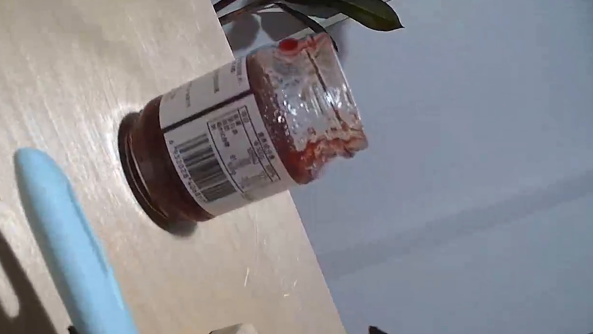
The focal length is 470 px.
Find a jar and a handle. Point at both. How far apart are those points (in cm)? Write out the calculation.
Jar: at (257, 127), depth ≈ 16.9 cm
Handle: at (82, 273), depth ≈ 8.8 cm
Difference across the image ≈ 5.6 cm
Depth difference = 16.9 − 8.8 = 8.1 cm
Straight-line distance = √(difference across the image² + depth difference²) = √(5.6² + 8.1²) = 9.8 cm
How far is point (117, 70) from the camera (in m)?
0.21
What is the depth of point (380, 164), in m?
1.68
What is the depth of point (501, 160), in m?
1.59
